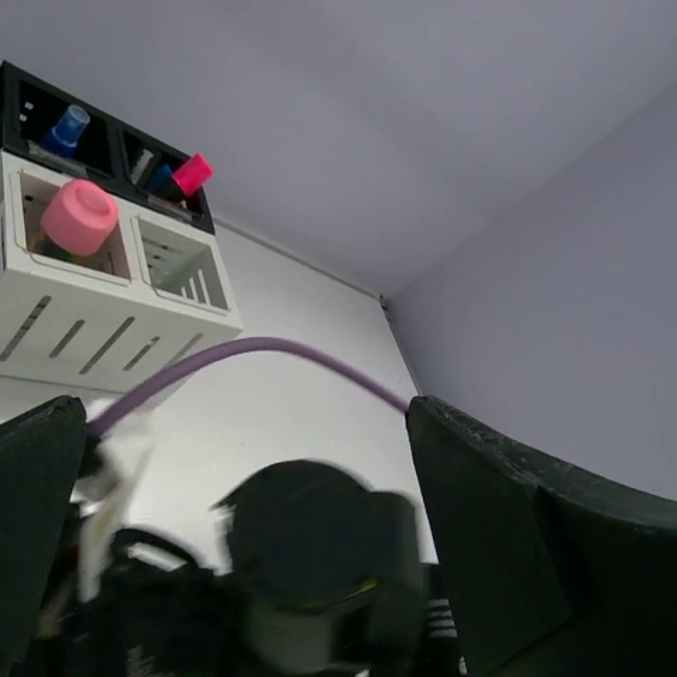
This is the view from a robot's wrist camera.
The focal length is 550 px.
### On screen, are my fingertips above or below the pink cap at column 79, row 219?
below

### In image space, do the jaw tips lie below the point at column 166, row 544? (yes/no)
no

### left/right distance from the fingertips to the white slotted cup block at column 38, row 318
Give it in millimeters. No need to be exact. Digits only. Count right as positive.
-143

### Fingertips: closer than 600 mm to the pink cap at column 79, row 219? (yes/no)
yes

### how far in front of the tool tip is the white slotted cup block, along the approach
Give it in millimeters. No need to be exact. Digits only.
161

